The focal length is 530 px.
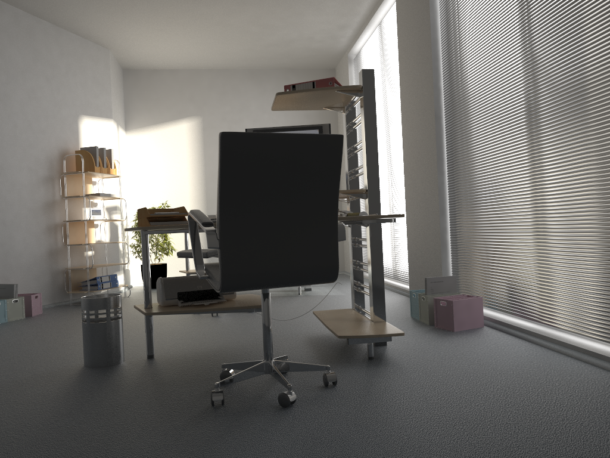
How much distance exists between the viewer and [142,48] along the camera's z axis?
21.3ft

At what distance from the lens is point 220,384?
2126 mm

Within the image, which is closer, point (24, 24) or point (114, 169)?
point (24, 24)

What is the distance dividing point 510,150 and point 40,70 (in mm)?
4723

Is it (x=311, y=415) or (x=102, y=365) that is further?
(x=102, y=365)

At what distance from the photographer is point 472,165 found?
3.73m

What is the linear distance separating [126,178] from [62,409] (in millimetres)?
5483

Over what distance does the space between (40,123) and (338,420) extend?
192 inches

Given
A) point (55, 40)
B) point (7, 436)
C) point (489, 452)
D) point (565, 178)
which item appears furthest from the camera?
point (55, 40)

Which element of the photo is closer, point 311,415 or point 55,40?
point 311,415

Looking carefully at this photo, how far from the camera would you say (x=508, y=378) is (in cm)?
226

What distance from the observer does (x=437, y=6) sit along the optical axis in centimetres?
416

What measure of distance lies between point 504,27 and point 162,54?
478cm

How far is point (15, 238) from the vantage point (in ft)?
16.7

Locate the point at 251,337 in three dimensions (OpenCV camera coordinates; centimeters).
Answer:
(-34, 70, 339)

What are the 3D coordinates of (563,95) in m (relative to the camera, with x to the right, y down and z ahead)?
(1.31, -0.68, 2.67)

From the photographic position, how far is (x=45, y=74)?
553 centimetres

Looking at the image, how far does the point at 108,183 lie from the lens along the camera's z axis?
6.38 metres

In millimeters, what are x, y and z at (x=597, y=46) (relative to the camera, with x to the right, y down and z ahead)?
(1338, -833, 2419)

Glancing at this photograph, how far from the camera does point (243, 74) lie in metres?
7.53

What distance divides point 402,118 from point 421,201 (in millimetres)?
884

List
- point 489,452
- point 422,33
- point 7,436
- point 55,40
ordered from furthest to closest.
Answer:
1. point 55,40
2. point 422,33
3. point 7,436
4. point 489,452

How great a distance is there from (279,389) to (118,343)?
3.54 ft
